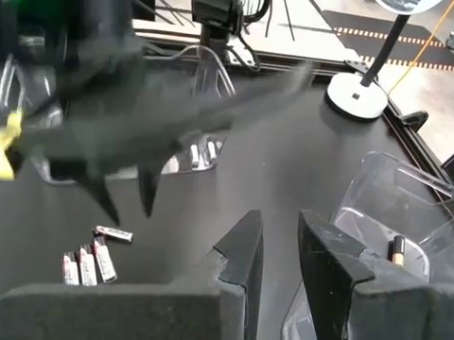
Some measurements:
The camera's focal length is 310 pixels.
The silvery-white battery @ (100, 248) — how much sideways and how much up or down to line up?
Left: 17.1 cm, down: 13.9 cm.
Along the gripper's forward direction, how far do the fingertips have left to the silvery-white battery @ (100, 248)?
About 18.5 cm.
